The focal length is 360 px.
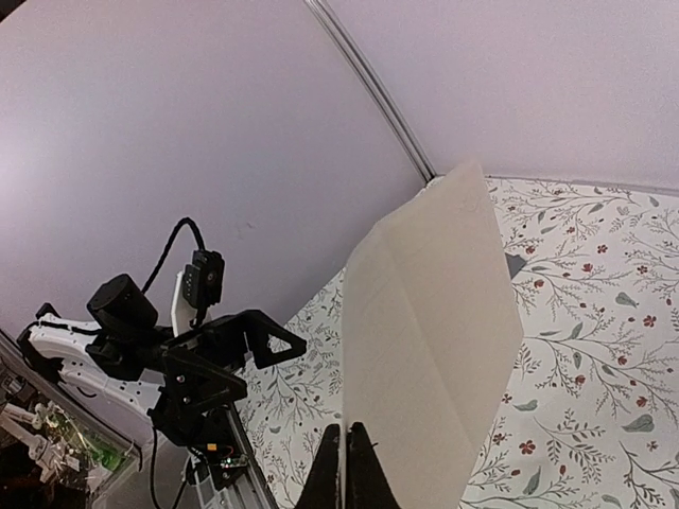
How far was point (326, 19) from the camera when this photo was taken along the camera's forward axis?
726 mm

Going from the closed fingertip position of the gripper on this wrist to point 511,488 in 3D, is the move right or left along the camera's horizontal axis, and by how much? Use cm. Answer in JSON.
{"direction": "right", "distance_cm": 16.8}

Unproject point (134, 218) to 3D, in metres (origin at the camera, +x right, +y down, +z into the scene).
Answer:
(-0.413, -0.066, 0.642)

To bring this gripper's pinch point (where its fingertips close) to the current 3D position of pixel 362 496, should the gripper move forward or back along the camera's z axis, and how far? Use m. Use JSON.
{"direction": "back", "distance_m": 0.034}

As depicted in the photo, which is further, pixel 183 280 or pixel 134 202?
pixel 134 202

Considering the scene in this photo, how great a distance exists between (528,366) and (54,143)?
2.855 feet

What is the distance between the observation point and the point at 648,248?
361 mm

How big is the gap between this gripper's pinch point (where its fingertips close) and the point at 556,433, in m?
0.33

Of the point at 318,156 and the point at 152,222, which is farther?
the point at 318,156

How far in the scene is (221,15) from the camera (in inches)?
24.83

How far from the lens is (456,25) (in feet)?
1.72

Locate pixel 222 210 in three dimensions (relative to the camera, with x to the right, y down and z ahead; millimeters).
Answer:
(-247, -87, 725)

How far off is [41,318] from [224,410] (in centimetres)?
38.5

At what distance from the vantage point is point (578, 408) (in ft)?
0.97

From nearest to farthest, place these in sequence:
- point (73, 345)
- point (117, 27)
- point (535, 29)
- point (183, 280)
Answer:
point (183, 280) < point (73, 345) < point (535, 29) < point (117, 27)

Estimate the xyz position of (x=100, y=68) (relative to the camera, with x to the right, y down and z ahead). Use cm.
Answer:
(-47.6, -36.4, 54.3)

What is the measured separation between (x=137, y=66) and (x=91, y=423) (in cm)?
78.1

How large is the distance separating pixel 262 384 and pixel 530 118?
699mm

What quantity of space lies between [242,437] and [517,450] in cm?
45.7

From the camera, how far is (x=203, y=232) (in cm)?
71.6

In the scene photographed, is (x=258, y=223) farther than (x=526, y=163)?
Yes

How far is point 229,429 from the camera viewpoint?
0.59 meters

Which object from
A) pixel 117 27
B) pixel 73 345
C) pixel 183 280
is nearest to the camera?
pixel 183 280

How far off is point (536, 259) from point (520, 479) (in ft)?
1.05

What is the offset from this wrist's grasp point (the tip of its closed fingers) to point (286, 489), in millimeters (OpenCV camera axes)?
(-77, 281, 337)

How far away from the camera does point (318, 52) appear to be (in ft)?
2.47

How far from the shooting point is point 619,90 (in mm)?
378
